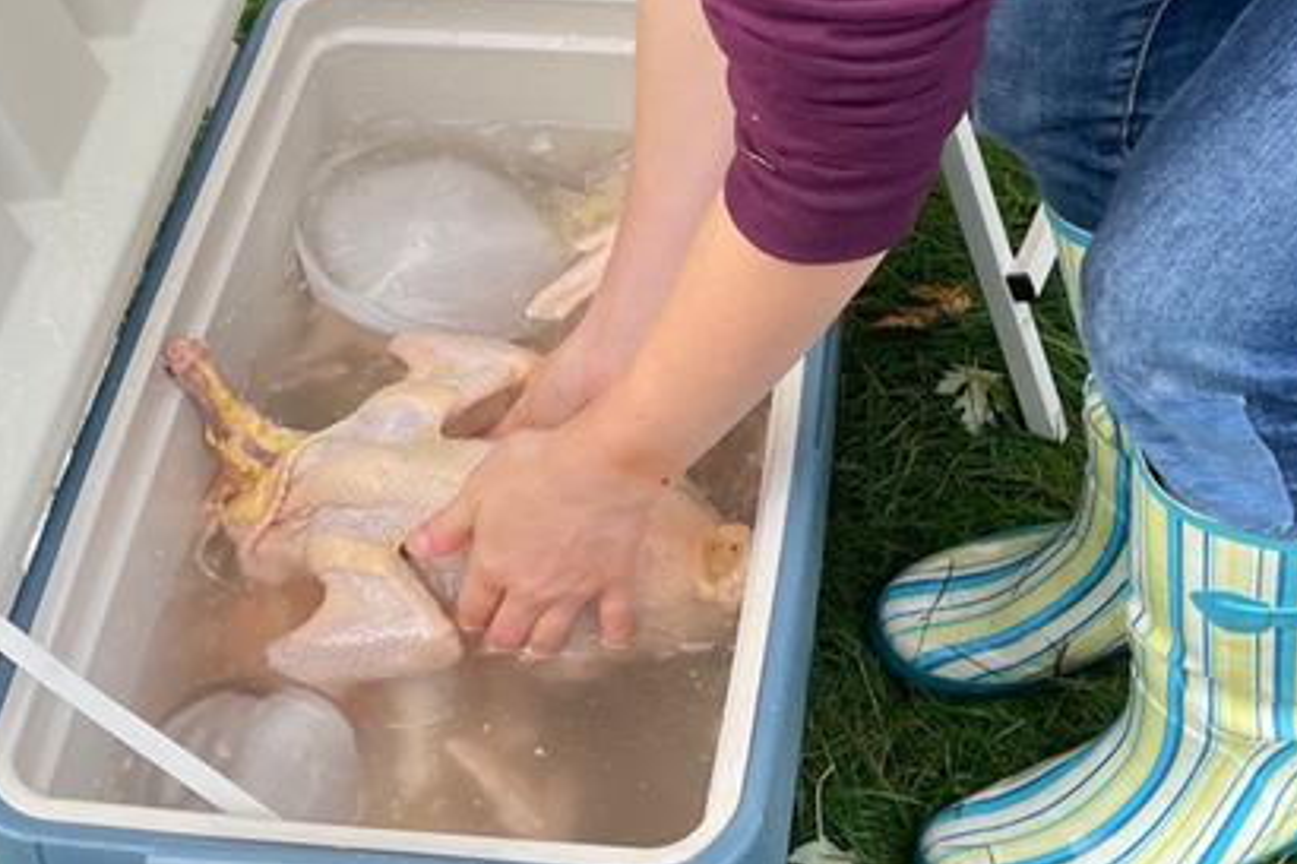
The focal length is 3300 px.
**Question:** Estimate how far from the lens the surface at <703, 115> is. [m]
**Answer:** 1.93 m

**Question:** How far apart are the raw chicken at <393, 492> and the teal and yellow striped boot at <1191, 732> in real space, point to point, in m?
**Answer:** 0.53 m

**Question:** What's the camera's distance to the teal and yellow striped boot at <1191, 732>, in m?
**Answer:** 2.09 m

